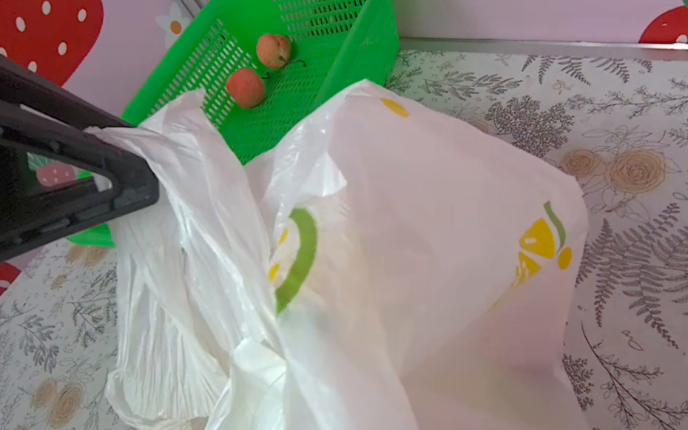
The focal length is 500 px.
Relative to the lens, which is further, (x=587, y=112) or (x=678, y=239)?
(x=587, y=112)

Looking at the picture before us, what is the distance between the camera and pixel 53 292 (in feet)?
1.989

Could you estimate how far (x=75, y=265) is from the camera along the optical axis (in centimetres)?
62.0

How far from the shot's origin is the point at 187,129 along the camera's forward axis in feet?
0.674

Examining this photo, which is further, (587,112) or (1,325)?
(1,325)

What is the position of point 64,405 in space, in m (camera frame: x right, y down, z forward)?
(-0.253, 0.165, 0.484)

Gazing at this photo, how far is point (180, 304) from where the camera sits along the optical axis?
19.1 cm

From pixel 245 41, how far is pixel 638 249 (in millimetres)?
520

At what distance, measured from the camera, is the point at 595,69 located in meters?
0.418

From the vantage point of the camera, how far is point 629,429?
255 millimetres

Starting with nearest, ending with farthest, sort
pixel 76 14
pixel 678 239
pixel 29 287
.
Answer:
pixel 678 239 < pixel 29 287 < pixel 76 14

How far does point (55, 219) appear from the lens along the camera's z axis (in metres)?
0.186

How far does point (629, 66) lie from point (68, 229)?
41.9 centimetres

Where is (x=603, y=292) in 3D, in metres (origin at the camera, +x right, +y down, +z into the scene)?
(0.170, 0.048, 0.305)

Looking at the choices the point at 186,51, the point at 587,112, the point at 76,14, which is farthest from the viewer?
the point at 76,14

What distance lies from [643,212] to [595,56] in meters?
0.168

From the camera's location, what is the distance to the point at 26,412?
19.82 inches

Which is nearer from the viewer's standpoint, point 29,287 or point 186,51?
point 186,51

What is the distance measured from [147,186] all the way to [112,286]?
412 millimetres

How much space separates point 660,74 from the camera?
38.3cm

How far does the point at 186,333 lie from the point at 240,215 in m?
0.050

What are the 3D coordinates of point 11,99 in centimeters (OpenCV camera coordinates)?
(-12.4, -4.0, 20.5)

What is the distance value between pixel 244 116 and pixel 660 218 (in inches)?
18.49
